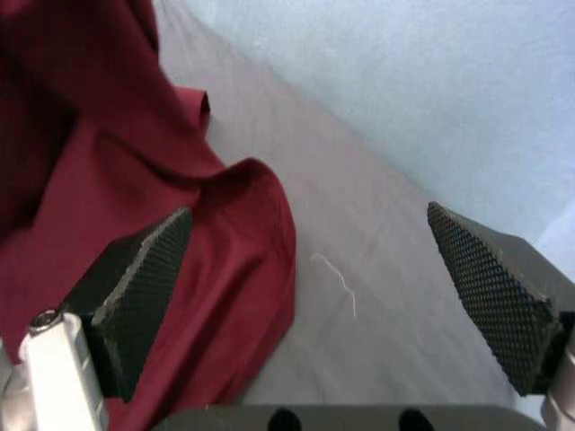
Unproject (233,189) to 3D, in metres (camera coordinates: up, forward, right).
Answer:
(0.024, 0.328, -0.058)

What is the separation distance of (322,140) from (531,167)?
0.274 meters

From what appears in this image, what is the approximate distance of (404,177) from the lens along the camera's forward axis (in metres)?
0.466

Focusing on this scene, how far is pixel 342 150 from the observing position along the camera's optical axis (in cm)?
45.9

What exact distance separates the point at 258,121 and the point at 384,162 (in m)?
0.211

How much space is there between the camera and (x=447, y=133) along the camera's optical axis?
0.411m

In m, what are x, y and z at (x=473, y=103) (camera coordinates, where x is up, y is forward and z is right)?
(0.113, 0.379, 0.249)

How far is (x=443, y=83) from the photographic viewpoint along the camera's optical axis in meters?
0.392

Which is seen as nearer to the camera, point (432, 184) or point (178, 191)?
point (178, 191)

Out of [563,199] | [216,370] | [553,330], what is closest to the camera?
[553,330]

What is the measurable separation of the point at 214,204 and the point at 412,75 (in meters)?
0.309

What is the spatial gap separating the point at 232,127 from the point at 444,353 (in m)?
0.346

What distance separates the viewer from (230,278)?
272 mm

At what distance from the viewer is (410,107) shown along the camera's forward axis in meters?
0.429

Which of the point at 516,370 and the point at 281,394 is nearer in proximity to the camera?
the point at 516,370

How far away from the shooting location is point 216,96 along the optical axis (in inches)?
18.18

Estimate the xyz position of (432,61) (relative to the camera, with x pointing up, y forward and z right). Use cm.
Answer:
(15.9, 39.1, 20.0)

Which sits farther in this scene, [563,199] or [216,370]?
[563,199]

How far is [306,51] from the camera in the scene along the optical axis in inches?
19.37

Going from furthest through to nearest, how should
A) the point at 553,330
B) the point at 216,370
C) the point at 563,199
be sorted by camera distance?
1. the point at 563,199
2. the point at 216,370
3. the point at 553,330

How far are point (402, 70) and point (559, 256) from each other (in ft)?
0.860

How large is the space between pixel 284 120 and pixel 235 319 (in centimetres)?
27.7

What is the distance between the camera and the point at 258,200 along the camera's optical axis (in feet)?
1.080
